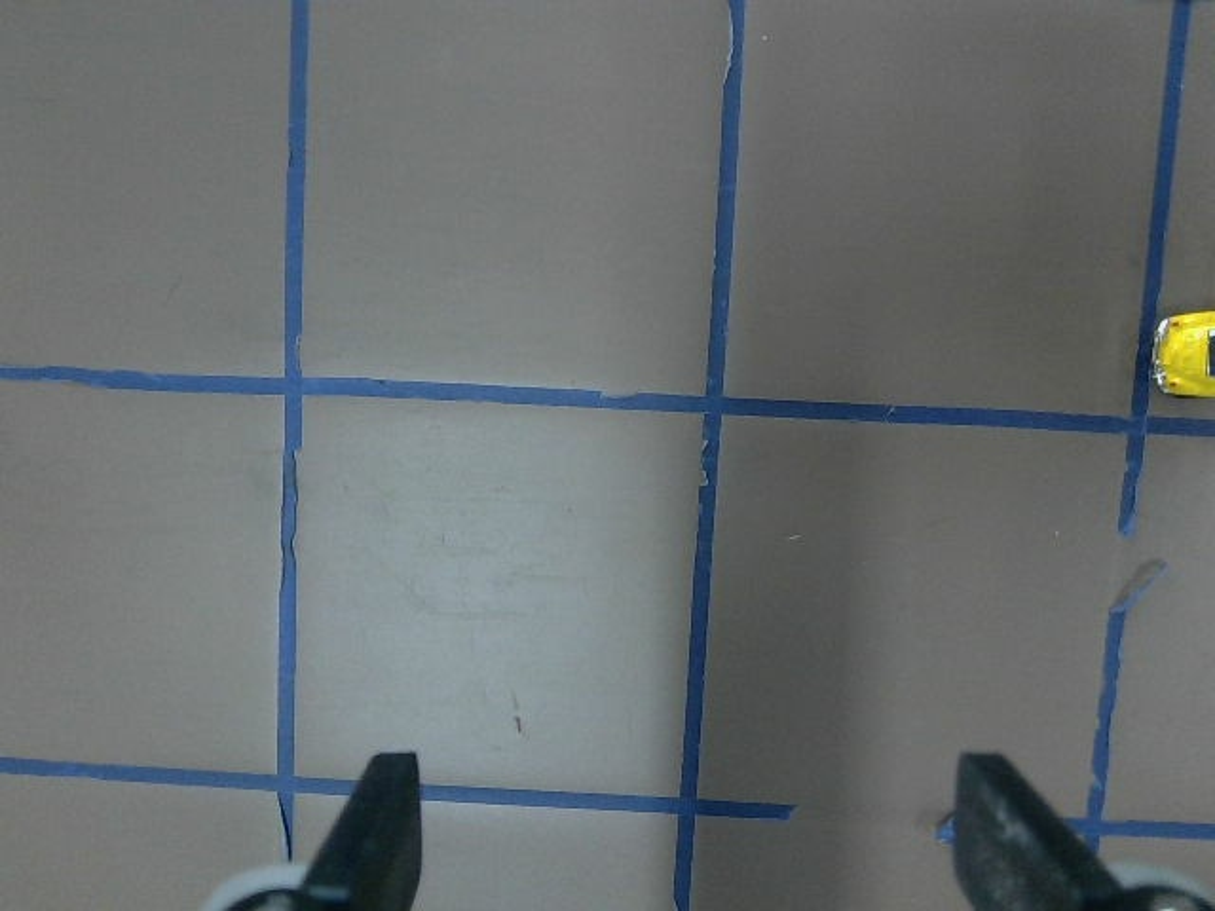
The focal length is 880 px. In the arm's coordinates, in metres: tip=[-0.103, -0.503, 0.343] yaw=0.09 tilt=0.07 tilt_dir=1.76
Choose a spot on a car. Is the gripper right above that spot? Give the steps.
Car: pixel (1183, 350)
Going straight down, the gripper lands at: (644, 532)
Offset right in the picture ≈ 0.291 m
Offset up in the picture ≈ 0.096 m
Picture right, in the arm's axes = (cos(yaw), sin(yaw)) = (cos(0.09), sin(0.09)) = (0.996, 0.090)
Picture up, in the arm's axes = (-sin(yaw), cos(yaw)) = (-0.090, 0.996)
Move = offset right · picture right + offset up · picture up = 0.291 · (0.996, 0.090) + 0.096 · (-0.090, 0.996) = (0.281, 0.122) m
New position = tip + move = (-0.103, -0.503) + (0.281, 0.122) = (0.178, -0.381) m
Distance to move = √(0.281² + 0.122²) = 0.306 m
Lined up (within 0.02 m)? 0.306 ≥ 0.02, so no
